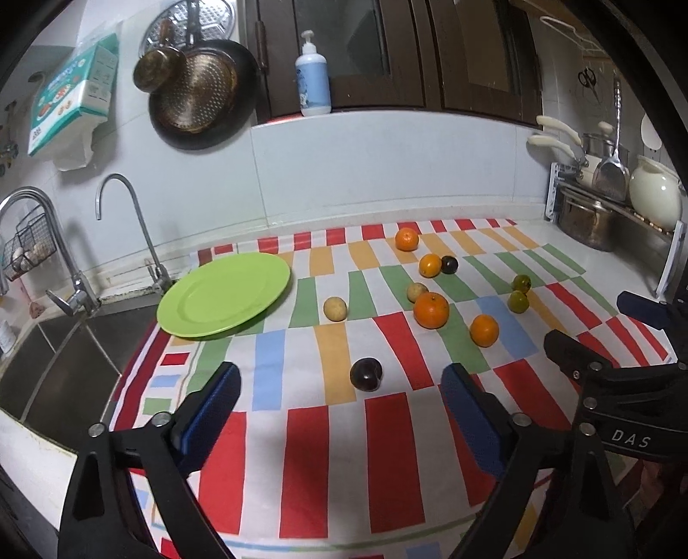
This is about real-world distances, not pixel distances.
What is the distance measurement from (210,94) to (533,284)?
60.6 centimetres

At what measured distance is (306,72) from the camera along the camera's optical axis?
355 millimetres

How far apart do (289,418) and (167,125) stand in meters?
0.503

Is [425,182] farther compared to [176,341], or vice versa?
[425,182]

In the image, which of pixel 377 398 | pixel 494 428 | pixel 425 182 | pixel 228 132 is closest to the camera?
pixel 494 428

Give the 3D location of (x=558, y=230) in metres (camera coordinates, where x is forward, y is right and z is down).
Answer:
(0.493, 0.559, -0.159)

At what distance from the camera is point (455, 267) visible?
1.194 ft

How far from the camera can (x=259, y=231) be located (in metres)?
0.498

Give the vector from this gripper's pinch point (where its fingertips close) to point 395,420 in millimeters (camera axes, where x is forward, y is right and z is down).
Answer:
(66, 45, 70)

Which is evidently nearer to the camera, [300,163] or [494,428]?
[494,428]

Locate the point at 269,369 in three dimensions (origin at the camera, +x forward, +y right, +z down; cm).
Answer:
(25.5, -7.3, 7.8)

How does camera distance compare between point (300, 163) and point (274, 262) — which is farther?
point (300, 163)

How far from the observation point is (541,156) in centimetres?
47.0

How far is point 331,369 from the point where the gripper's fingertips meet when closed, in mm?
126

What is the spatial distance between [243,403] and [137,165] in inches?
20.51

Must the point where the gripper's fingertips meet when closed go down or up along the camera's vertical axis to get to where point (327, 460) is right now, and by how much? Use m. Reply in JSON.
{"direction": "down", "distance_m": 0.093}

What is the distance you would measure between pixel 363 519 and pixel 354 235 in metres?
0.463

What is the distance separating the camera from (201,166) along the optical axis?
0.418 m

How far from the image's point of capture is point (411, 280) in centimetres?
36.8

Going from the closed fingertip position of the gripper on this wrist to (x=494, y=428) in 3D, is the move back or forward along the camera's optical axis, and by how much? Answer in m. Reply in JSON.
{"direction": "back", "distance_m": 0.068}

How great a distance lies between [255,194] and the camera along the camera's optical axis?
0.471 meters

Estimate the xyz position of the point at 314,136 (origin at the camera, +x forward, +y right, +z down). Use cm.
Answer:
(42.5, -4.9, -28.6)

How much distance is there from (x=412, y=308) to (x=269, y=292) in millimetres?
191

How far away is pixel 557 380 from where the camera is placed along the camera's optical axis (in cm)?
18.8

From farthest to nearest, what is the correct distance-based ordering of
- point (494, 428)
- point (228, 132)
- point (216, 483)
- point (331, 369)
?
point (228, 132), point (331, 369), point (216, 483), point (494, 428)

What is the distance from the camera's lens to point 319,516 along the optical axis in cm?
13.4

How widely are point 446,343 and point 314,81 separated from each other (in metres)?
0.480
